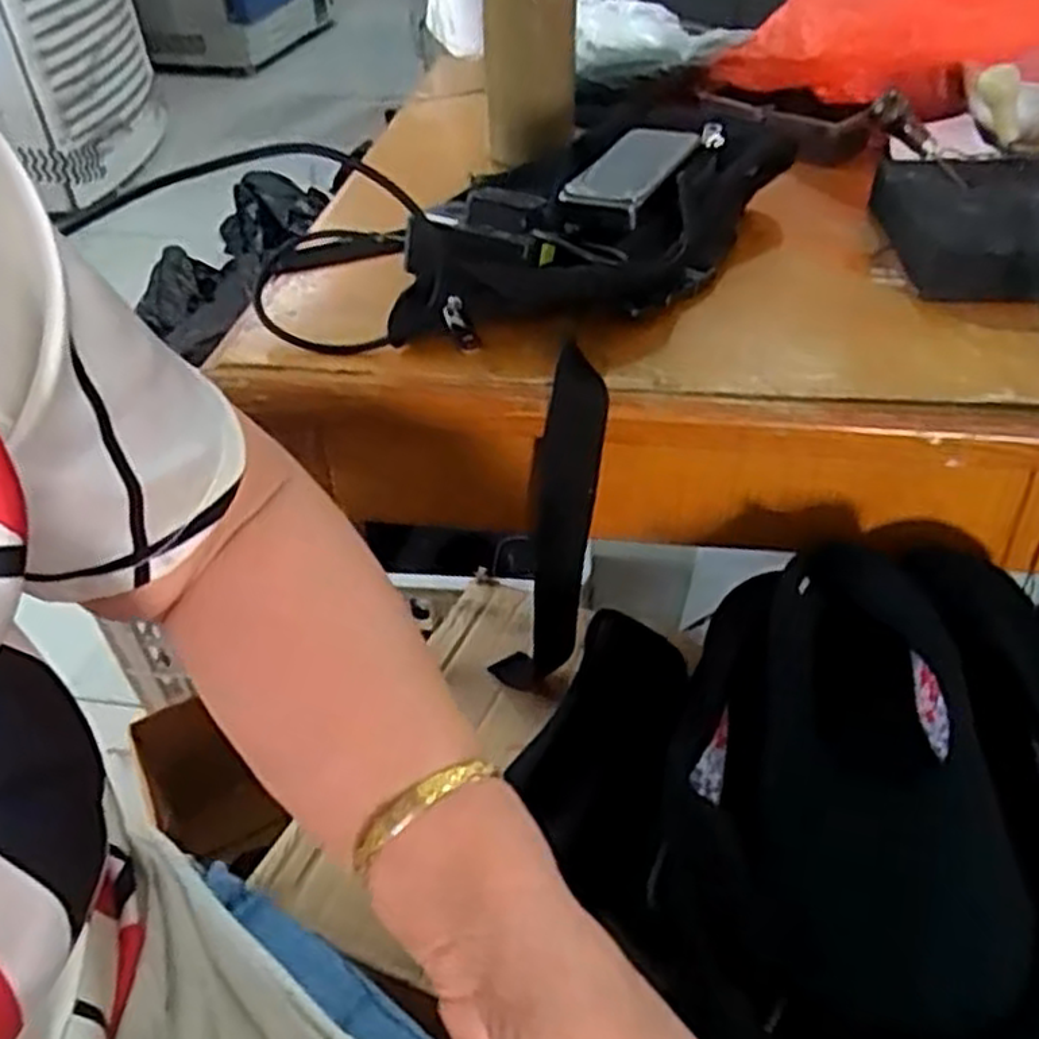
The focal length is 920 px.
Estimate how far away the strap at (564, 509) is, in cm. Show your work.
Edge pixels: (583, 351), (538, 678)
Actual size ≈ 20.0 cm
Apparent size = sqrt((583 - 538)^2 + (678 - 351)^2) = 330 px
Distance from the camera = focal length * actual size / apparent size = 920 * 20.0 / 330 = 55.8 cm
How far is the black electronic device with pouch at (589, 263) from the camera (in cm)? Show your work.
Edge pixels: (386, 332), (791, 137)
Actual size ≈ 27.8 cm
Apparent size = sqrt((791 - 386)^2 + (332 - 137)^2) = 449 px
Distance from the camera = focal length * actual size / apparent size = 920 * 27.8 / 449 = 57.0 cm
